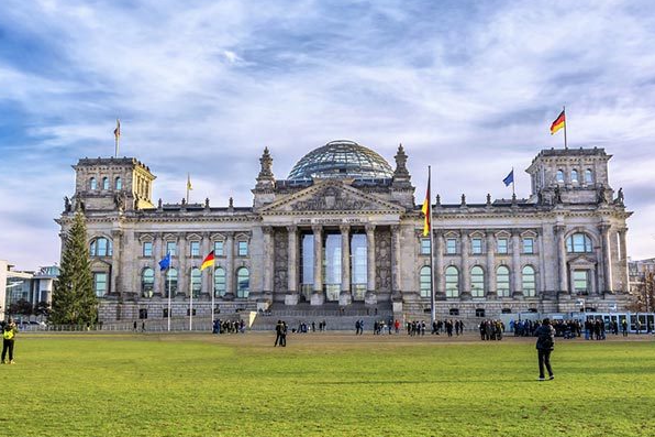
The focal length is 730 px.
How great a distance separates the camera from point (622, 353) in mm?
36383

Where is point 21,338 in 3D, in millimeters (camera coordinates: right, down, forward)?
(-23572, 9239, 56648)

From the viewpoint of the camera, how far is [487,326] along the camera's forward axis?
56.2 metres

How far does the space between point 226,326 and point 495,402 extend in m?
55.9

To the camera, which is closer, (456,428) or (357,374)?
(456,428)

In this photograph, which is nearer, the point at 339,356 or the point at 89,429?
the point at 89,429

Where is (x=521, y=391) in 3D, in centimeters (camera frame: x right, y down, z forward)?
(532, 474, 2018)

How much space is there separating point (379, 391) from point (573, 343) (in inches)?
1276

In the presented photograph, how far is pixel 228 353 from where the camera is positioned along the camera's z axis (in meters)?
37.0

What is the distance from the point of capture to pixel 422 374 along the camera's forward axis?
25.0m

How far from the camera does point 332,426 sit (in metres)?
14.4

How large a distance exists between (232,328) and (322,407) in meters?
54.8

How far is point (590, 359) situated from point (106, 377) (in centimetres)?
2085

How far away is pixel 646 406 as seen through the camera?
1695 centimetres

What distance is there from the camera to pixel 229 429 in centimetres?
1405

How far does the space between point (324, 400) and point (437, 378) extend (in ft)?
22.1

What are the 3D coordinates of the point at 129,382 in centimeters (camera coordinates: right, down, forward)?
(-604, 499, 2242)

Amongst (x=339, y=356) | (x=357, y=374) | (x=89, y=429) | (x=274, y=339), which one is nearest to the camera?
(x=89, y=429)

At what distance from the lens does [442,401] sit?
59.1 ft

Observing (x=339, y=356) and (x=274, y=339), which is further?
(x=274, y=339)

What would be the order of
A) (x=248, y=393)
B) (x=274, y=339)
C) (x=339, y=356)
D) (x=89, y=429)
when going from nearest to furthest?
(x=89, y=429), (x=248, y=393), (x=339, y=356), (x=274, y=339)

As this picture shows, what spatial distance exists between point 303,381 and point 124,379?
18.9 ft

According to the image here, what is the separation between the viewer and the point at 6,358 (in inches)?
1291
